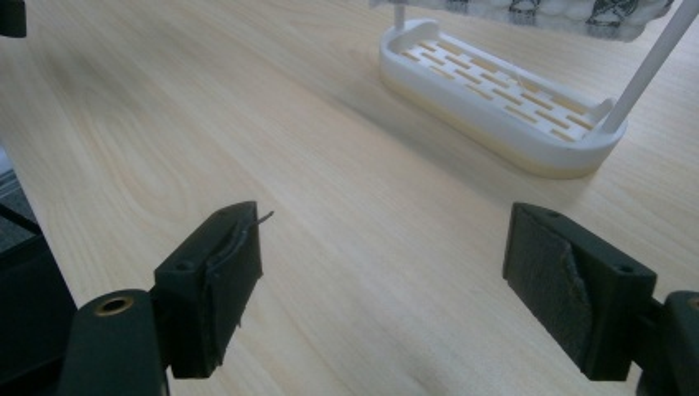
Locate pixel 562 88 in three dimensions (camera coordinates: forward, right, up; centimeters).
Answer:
(23.1, 13.9, 7.1)

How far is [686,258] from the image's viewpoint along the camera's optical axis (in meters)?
0.172

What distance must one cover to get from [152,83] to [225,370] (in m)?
0.238

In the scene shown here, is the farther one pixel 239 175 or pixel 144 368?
pixel 239 175

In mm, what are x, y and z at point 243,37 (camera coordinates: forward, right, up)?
(323, -96, 145)

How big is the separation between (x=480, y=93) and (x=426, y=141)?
0.050m

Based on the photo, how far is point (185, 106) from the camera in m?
0.267

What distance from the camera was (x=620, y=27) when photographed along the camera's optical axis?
15.1 centimetres

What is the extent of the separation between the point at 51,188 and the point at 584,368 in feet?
0.932

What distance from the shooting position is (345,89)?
0.875ft

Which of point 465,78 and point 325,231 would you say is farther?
point 465,78

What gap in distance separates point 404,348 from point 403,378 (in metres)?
0.012

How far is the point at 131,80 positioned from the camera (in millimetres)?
292

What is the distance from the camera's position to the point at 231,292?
7.7 cm

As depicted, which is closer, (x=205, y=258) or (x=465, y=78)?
(x=205, y=258)

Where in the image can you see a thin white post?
(650, 66)

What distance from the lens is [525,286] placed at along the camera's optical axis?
9.2 cm

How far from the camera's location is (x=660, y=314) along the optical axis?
63mm
